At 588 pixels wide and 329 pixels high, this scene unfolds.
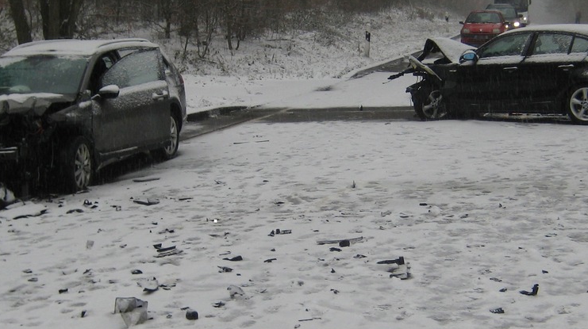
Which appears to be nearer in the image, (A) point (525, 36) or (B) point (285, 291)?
(B) point (285, 291)

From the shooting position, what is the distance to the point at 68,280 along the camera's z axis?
5922mm

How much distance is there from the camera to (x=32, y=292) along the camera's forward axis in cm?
563

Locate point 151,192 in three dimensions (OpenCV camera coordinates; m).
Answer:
(-1.72, 0.34, 9.25)

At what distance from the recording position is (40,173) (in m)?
8.79

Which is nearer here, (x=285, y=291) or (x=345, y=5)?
(x=285, y=291)

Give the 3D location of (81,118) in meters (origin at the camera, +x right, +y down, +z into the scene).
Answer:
(-2.58, -0.56, 9.23)

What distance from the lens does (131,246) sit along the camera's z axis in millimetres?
6846

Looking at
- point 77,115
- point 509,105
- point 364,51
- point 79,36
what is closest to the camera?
point 77,115

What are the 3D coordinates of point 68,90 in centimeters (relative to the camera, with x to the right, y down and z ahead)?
(-280, -92, 946)

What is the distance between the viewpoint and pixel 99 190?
941 centimetres

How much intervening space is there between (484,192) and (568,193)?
2.90ft

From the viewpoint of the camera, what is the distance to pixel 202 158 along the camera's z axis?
1165 cm

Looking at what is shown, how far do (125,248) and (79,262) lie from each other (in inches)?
20.6

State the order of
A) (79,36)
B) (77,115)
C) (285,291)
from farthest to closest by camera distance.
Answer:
(79,36) > (77,115) > (285,291)

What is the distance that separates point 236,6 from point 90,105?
2056 cm

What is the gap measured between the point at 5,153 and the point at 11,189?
532 mm

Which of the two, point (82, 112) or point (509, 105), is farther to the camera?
point (509, 105)

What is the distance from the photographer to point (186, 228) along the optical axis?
24.4ft

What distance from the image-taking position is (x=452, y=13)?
254 ft

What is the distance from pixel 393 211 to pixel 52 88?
4.55 m

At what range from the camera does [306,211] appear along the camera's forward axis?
804 cm

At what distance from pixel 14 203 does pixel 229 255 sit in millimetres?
3305
